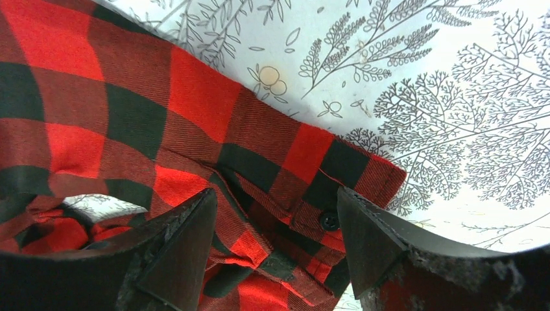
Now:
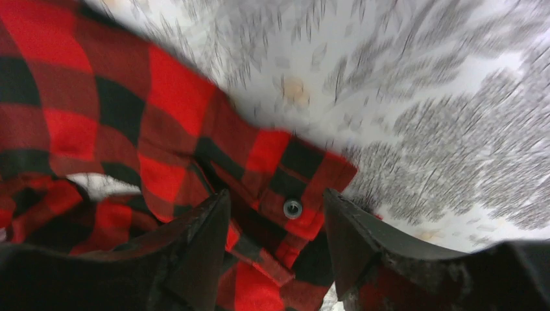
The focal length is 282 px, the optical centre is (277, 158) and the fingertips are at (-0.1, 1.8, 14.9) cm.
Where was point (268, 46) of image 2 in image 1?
[240, 28]
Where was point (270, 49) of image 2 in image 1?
[242, 31]
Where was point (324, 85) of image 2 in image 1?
[300, 68]
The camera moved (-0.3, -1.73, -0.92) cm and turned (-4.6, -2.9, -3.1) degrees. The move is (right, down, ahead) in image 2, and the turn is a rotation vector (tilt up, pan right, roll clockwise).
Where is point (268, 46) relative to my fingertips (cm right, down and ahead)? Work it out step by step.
Match in image 1: (240, 28)
Lens distortion: small
Corrected for the turn = (240, 28) rotated by (4.6, 2.9, 3.1) degrees = (261, -1)
Disparity in y = -1 - 46 = -47 px
Pixels from centre = -1 - 158 = -159 px
Depth = (focal length · move down - pixels from centre · move ahead) / disparity = (282 · (-1.73) - (-159) · (-0.92)) / (-47) = (-487.86 - 146.28) / (-47) = -634.14 / (-47) = 13.5 cm
Right of the camera = (x - centre x) · depth / focal length = (268 - 277) · 13.5 / 282 = -0.4 cm
Down from the camera = (y - centre y) · depth / focal length = (46 - 158) · 13.5 / 282 = -5.4 cm
Offset = (right, down, depth) - fingertips = (-0.4, -5.4, 13.5) - (-0.1, 1.8, 14.9) = (-0.3, -7.2, -1.4) cm
If I closed now, would that point be between the fingertips? no
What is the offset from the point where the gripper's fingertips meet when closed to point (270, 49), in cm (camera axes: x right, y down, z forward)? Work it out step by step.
Match in image 1: (242, 31)
Lens distortion: small
Corrected for the turn = (242, 31) rotated by (4.6, 2.9, 3.1) degrees = (263, 2)
Disparity in y = 2 - 49 = -47 px
Pixels from centre = 2 - 158 = -156 px
Depth = (focal length · move down - pixels from centre · move ahead) / disparity = (282 · (-1.73) - (-156) · (-0.92)) / (-47) = (-487.86 - 143.52) / (-47) = -631.38 / (-47) = 13.4 cm
Right of the camera = (x - centre x) · depth / focal length = (270 - 277) · 13.4 / 282 = -0.3 cm
Down from the camera = (y - centre y) · depth / focal length = (49 - 158) · 13.4 / 282 = -5.2 cm
Offset = (right, down, depth) - fingertips = (-0.3, -5.2, 13.4) - (-0.1, 1.8, 14.9) = (-0.2, -7.0, -1.5) cm
If I closed now, would that point be between the fingertips? no
